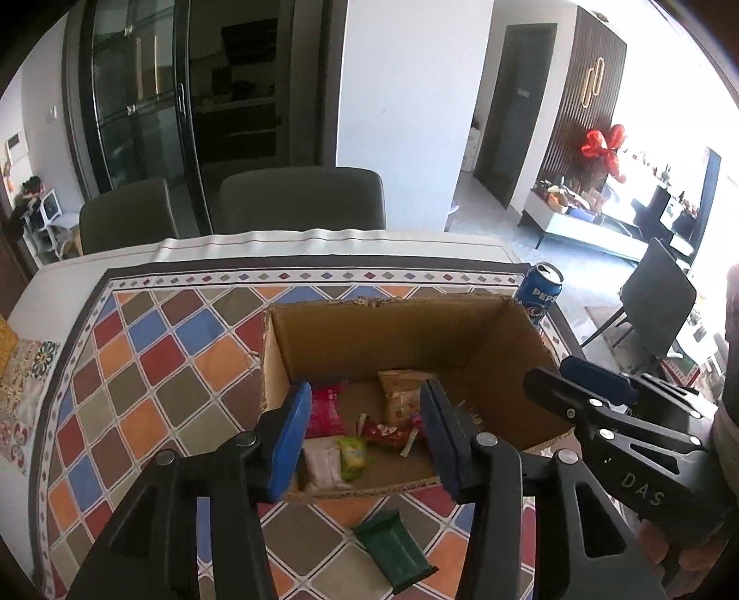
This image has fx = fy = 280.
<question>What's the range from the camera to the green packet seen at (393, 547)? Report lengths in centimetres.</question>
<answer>Roughly 20.8 centimetres</answer>
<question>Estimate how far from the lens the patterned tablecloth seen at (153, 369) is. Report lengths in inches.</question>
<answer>Roughly 12.4 inches</answer>
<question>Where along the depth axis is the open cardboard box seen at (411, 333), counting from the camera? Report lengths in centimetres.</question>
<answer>Roughly 26.8 centimetres</answer>
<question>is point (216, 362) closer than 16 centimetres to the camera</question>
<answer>No</answer>
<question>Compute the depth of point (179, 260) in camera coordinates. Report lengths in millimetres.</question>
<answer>Roughly 475 millimetres</answer>
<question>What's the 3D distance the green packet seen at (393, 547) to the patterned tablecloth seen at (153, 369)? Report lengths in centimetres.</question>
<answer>Roughly 37.7 centimetres</answer>
